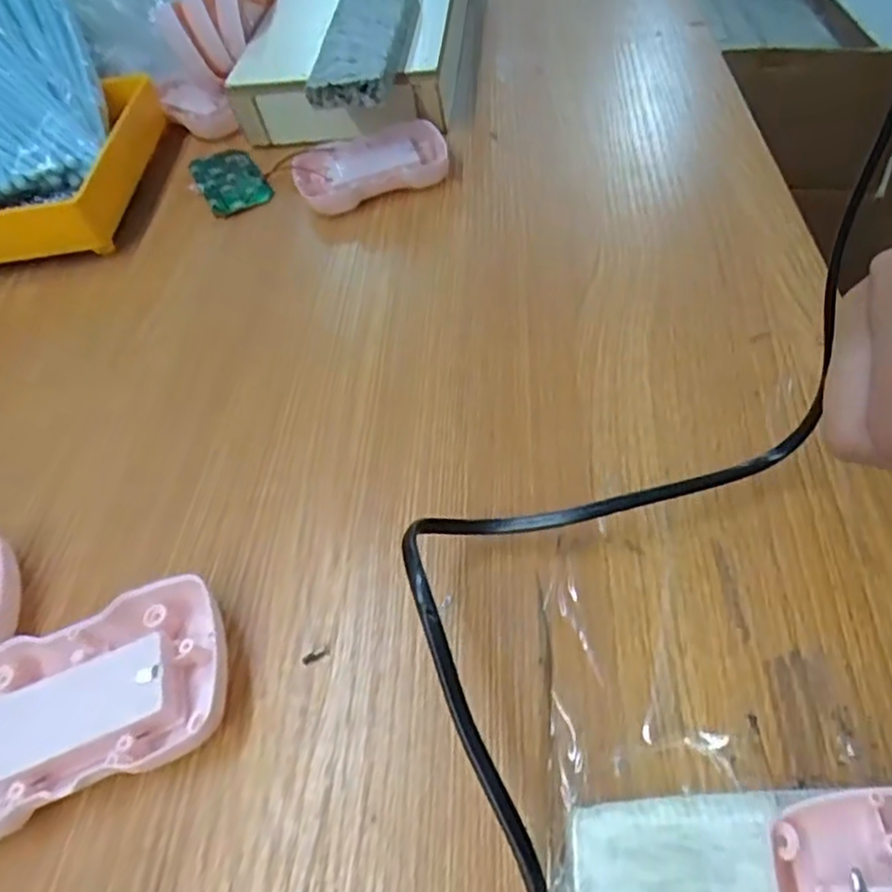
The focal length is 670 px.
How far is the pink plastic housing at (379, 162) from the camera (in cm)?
39.5
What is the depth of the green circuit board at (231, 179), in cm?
41.6
